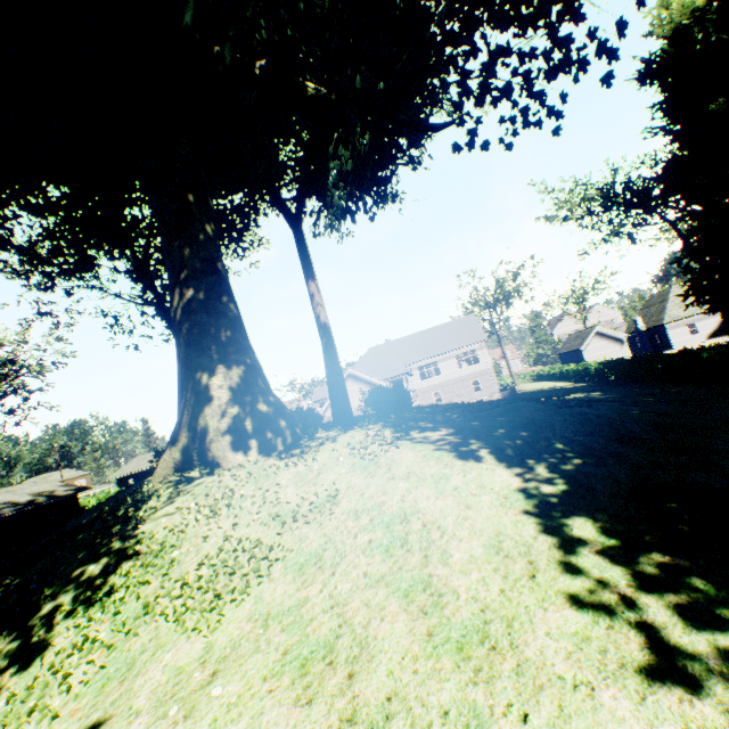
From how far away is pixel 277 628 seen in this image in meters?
4.11

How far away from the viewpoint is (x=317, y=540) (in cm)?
552

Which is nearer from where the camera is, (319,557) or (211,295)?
(319,557)

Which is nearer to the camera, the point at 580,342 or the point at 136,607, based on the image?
the point at 136,607

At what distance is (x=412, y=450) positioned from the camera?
793cm

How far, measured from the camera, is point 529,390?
41500 mm

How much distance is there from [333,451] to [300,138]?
488 inches

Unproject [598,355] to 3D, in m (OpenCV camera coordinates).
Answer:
(30.38, -1.11, 47.31)

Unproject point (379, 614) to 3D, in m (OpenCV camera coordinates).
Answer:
(0.16, 2.67, 3.90)

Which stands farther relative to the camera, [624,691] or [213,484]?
[213,484]

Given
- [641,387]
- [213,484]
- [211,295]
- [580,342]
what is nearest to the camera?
[213,484]

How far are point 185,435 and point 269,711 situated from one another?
8653 mm

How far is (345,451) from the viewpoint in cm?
868

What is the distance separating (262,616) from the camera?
435 cm

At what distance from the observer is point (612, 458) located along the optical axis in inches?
255

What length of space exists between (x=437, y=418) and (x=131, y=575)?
767 cm

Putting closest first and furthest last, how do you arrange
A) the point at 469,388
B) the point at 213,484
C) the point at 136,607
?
the point at 136,607 → the point at 213,484 → the point at 469,388

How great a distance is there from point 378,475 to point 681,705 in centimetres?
501

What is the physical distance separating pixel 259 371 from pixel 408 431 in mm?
4890

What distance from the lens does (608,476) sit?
19.1 ft

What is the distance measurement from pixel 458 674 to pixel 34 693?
17.1ft

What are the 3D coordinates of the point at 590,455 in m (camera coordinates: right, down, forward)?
(4.19, 1.68, 6.75)

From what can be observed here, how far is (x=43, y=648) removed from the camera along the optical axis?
529cm
